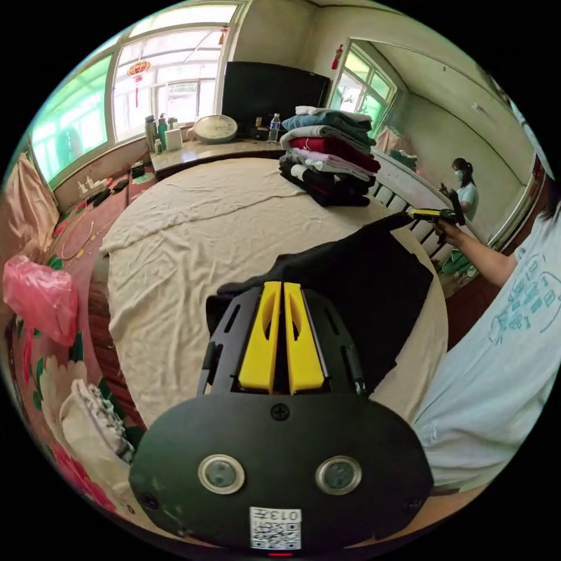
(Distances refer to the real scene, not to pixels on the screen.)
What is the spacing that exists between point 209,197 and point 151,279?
323 mm

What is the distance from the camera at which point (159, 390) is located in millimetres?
180

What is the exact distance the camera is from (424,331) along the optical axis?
33.5 centimetres

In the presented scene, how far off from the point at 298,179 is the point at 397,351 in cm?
63.9

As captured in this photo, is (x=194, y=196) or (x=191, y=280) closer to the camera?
(x=191, y=280)

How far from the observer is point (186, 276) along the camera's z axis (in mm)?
295

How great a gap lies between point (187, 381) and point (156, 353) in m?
0.072

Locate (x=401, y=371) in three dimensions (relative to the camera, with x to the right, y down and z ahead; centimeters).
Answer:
(26.0, 18.8, 26.9)

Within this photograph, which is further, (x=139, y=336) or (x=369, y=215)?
(x=369, y=215)

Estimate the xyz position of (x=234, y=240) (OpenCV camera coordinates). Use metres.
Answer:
(-0.112, -0.106, 0.370)

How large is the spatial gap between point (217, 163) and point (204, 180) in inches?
8.53

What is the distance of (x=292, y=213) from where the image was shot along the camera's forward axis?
47.6cm

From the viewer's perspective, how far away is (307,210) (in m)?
0.503

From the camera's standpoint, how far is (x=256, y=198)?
1.591ft

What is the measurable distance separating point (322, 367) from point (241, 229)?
1.288 ft

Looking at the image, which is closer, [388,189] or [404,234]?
[404,234]

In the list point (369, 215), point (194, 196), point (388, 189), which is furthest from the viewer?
point (388, 189)

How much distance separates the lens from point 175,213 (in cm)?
38.7

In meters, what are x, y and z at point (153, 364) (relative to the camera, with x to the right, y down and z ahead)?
(-0.210, 0.130, 0.198)

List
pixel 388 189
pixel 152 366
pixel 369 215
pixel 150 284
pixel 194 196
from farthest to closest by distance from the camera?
pixel 388 189 > pixel 369 215 > pixel 194 196 > pixel 150 284 > pixel 152 366

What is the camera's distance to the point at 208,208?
420mm

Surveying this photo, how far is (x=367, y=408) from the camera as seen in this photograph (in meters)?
0.045

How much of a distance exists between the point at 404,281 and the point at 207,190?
69.2 centimetres
